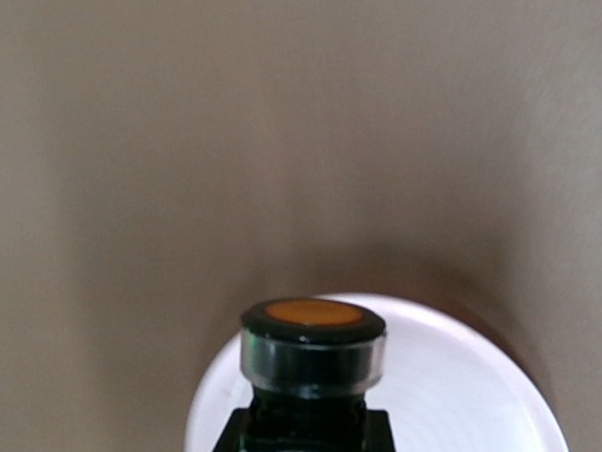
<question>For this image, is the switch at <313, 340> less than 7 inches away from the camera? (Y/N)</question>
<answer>Y</answer>
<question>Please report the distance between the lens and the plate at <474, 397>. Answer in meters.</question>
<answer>0.237 meters</answer>
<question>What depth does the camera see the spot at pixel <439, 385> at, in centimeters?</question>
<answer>24.2 centimeters</answer>
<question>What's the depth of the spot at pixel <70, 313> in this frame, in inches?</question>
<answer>12.2 inches</answer>
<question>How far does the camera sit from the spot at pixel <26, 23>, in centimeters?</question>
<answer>29.9 centimeters</answer>
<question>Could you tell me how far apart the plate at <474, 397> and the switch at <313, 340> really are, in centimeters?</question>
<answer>14.8 centimeters</answer>
